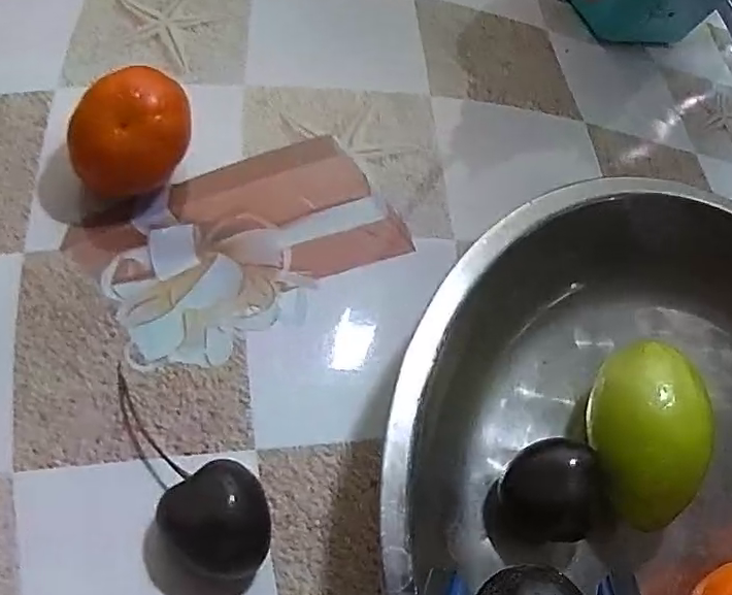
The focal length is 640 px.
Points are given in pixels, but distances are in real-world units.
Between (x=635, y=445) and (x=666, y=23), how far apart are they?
9.10 inches

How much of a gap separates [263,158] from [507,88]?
0.105 meters

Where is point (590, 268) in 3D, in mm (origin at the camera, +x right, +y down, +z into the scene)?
(73, -11, 199)

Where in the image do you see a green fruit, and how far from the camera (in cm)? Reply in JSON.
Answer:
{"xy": [653, 432], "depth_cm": 15.2}

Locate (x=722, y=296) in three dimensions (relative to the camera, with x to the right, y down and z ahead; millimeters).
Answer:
(134, -4, 215)

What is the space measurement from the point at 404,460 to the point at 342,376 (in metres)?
0.045

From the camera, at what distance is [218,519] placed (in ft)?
0.435

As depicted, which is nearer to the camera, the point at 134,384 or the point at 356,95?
the point at 134,384

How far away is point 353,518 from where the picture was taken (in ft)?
0.517

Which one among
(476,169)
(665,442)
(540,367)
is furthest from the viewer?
(476,169)

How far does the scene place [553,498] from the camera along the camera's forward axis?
152 mm

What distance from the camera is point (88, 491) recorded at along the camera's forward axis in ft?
0.476

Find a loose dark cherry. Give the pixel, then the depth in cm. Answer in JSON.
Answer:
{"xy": [212, 520], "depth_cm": 13.2}

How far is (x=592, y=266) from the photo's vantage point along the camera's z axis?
0.199m

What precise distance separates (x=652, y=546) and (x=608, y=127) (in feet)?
0.566

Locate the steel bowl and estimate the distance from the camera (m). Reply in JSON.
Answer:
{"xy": [513, 271], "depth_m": 0.173}

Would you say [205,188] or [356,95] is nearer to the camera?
[205,188]

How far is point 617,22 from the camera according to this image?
27.1 centimetres

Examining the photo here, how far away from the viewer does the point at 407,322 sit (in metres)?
0.186

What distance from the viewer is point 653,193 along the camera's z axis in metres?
0.194

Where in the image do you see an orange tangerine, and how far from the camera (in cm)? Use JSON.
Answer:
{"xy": [128, 129], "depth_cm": 16.0}
